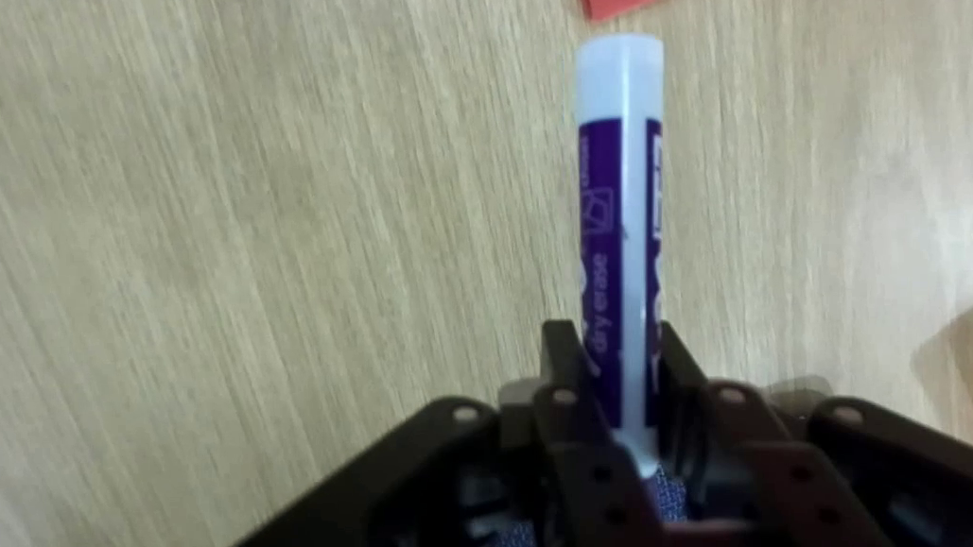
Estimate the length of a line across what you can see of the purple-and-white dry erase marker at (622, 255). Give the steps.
Real size ≈ 1.5 cm
Edges: (581, 255), (658, 255)
Size in the image = 658 − 581 = 77 px
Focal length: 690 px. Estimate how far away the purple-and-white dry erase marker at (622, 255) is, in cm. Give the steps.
Distance from the camera = focal length × real size ÷ size in the image = 690 × 1.5 ÷ 77 = 13.4 cm
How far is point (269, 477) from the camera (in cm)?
27.4
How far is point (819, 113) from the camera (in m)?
0.245
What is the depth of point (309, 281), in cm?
24.9
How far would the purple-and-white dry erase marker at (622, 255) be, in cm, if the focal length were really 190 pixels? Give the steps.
Distance from the camera = focal length × real size ÷ size in the image = 190 × 1.5 ÷ 77 = 3.7 cm
